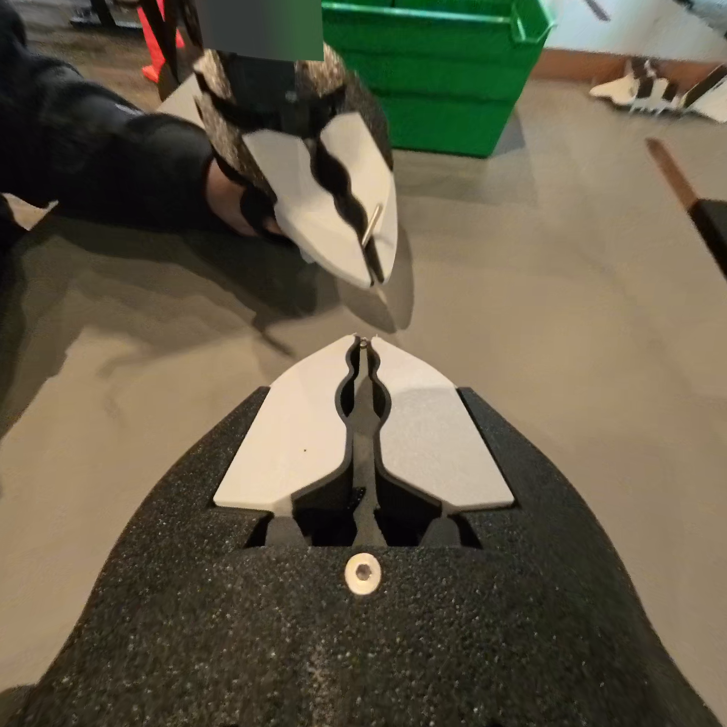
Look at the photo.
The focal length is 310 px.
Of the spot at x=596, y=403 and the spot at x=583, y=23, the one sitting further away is the spot at x=583, y=23.
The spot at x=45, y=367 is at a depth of 194 mm.
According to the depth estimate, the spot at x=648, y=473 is 175 mm from the camera.
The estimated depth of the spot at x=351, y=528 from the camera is 156 mm.
